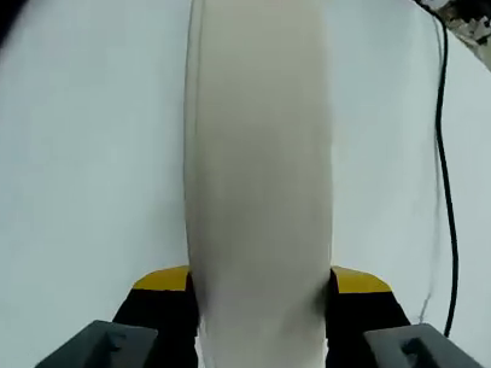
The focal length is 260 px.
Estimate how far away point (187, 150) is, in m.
0.095
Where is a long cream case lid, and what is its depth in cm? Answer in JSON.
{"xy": [255, 152], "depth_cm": 9.5}
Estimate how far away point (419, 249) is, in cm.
21.9
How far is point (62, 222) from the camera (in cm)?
15.7
